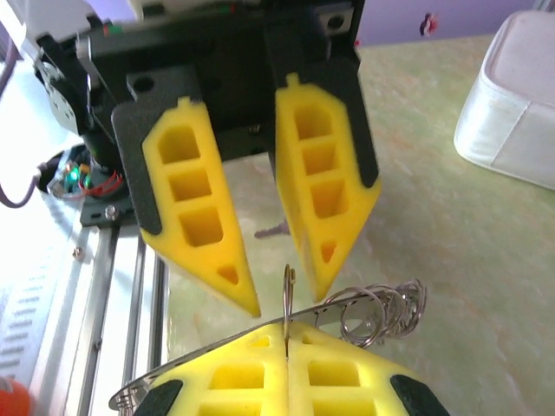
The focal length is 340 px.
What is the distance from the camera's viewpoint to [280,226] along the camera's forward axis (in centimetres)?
34.5

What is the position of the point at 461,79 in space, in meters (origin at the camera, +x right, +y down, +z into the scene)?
(0.281, -0.200, 0.517)

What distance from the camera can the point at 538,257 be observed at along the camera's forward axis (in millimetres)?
316

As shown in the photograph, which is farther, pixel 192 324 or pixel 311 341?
pixel 192 324

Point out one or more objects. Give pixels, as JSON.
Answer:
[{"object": "keyring", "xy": [288, 286]}]

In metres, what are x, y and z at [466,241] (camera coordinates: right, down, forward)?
(0.183, 0.032, 0.330)

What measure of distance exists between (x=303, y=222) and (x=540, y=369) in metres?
0.27

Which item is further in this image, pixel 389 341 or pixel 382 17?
pixel 382 17

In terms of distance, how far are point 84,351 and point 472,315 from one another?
32.2 cm

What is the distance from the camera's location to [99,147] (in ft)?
1.16

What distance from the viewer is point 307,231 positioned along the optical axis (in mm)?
98

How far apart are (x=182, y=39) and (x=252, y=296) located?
0.262 feet

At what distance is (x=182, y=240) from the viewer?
9.4 cm

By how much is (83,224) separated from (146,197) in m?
0.30

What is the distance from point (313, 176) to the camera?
0.10 metres

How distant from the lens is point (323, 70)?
104 mm

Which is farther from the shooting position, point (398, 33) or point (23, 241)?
point (398, 33)

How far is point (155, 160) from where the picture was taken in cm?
9.4
